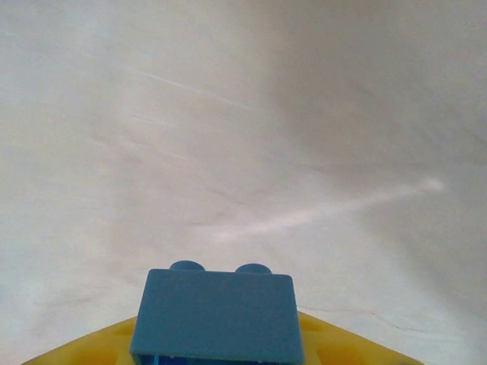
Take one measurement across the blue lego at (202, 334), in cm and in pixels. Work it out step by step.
Actual size: about 3.0 cm
Edge pixels: (133, 334), (300, 334)
Size in pixels = 300 - 133 = 167 px
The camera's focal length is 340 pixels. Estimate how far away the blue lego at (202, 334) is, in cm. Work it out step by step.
Distance from the camera = focal length * actual size / size in pixels = 340 * 3.0 / 167 = 6.1 cm
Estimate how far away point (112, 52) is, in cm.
14.2
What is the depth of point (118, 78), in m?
0.147
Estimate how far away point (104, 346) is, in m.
0.071
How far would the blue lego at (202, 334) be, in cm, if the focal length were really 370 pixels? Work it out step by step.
Distance from the camera = focal length * actual size / size in pixels = 370 * 3.0 / 167 = 6.6 cm
